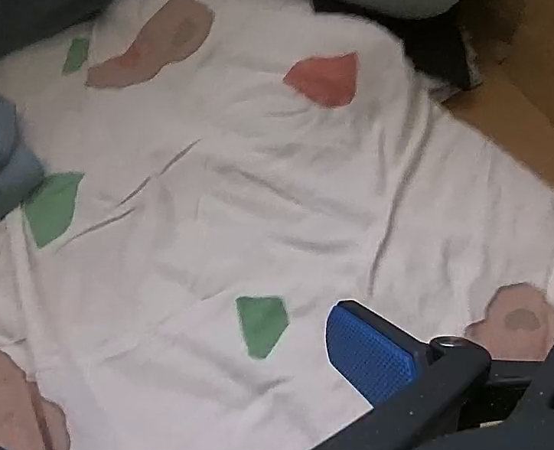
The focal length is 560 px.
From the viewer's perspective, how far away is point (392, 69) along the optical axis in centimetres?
54.1

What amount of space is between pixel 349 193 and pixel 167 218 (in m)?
0.158

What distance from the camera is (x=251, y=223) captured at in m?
0.477

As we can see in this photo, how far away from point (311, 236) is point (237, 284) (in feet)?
0.242

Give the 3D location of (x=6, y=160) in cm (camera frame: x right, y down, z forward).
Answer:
(-23.5, -5.5, 45.7)

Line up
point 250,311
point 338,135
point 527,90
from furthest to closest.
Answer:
point 527,90, point 338,135, point 250,311

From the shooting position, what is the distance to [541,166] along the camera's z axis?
0.570m

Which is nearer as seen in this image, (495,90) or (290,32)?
(290,32)

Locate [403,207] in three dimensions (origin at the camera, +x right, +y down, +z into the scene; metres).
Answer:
(0.112, -0.014, 0.495)

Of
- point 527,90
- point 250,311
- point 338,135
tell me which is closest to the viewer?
point 250,311

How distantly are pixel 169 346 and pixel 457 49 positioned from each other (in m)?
0.454

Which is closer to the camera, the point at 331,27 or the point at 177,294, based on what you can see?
the point at 177,294

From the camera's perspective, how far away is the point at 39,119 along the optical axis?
0.529m

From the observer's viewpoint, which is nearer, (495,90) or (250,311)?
(250,311)

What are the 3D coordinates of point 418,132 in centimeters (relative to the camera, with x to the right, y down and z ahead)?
(13.9, -8.7, 53.8)

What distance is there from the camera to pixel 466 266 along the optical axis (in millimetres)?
467

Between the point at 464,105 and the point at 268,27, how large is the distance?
241 mm

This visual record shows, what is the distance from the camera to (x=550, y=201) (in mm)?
513

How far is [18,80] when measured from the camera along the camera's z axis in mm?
563

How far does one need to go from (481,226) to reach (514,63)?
272mm

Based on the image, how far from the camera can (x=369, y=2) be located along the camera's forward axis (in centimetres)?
55.7

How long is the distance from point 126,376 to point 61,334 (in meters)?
0.061

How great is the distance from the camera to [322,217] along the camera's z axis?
48.3 centimetres
